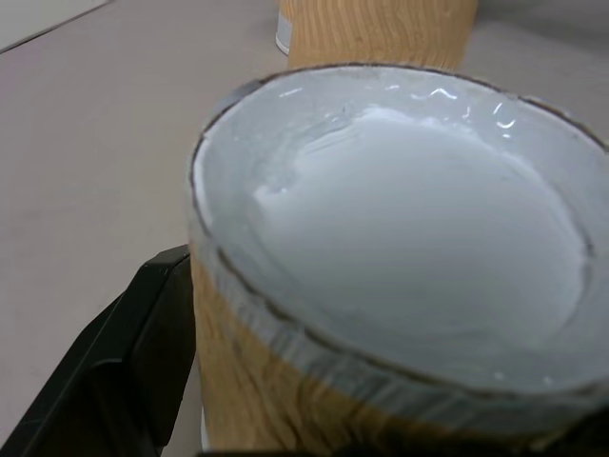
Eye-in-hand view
> dist the surface at x=340, y=357 to the surface at x=124, y=299?
0.040 meters.
> Length of the straight line joining the surface at x=456, y=413 and the surface at x=158, y=415?
0.051 meters.
> So how far is the surface at x=30, y=415 from the surface at x=352, y=373?
0.049 meters.
> Let me know the depth of the surface at x=30, y=415.
0.055 meters.
> From this vantage point, how far off is the surface at x=158, y=415?
0.066 meters.
> How far into the scene is the surface at x=124, y=299, counting from the camera?
0.067 meters.
